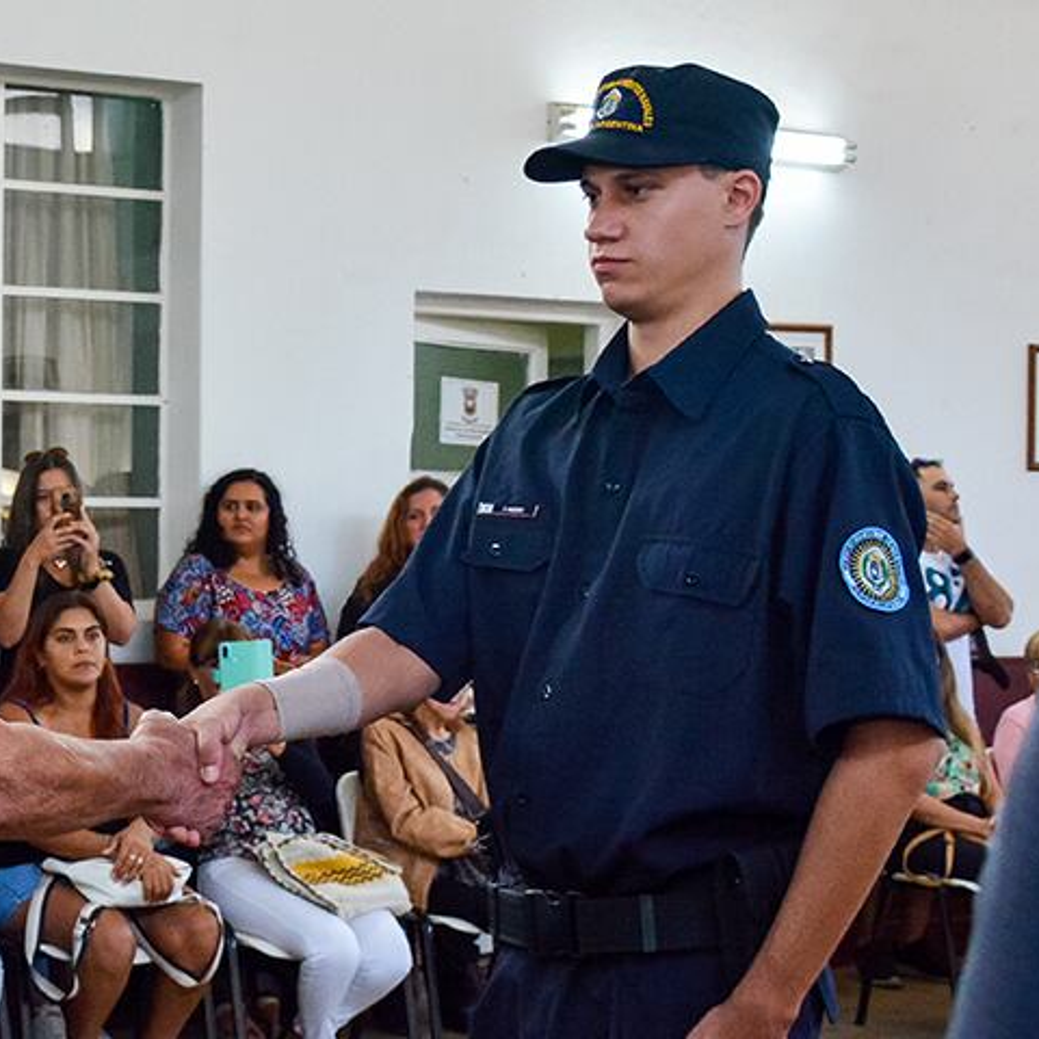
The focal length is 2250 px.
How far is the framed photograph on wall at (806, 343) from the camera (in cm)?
850.8
